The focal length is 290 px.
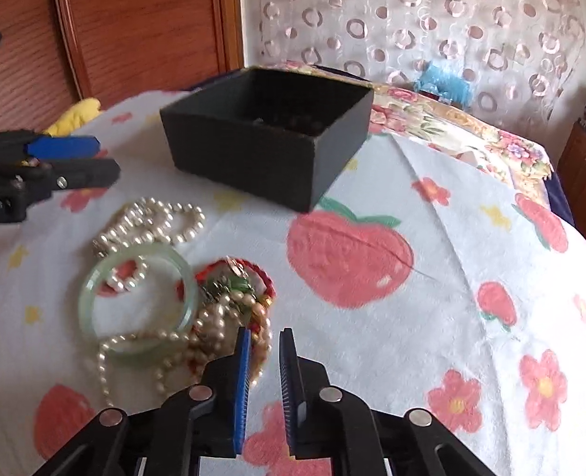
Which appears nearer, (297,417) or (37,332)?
(297,417)

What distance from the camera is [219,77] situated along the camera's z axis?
109.2 centimetres

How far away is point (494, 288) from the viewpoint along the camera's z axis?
0.512 ft

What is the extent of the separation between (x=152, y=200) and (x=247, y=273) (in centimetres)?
9.3

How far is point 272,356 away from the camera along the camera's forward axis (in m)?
0.127

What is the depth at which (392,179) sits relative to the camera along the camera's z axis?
22.6cm

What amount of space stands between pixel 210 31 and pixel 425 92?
1.289 m

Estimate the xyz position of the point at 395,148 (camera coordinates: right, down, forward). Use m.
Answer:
(0.100, -0.088, 0.263)

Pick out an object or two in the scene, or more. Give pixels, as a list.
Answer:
- wooden headboard wall (149, 9)
- pale green bangle (137, 299)

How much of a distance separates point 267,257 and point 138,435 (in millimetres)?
122

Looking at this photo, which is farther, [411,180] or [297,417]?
[411,180]

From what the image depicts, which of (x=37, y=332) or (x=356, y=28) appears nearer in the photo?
(x=37, y=332)

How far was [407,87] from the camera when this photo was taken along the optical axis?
168.6 cm

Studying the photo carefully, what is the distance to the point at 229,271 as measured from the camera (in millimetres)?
148

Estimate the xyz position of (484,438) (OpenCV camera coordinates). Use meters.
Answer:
(0.100, 0.095, 0.095)

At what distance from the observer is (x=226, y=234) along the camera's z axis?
0.178 metres

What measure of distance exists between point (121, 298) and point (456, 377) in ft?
0.619

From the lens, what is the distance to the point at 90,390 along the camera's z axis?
0.342 ft
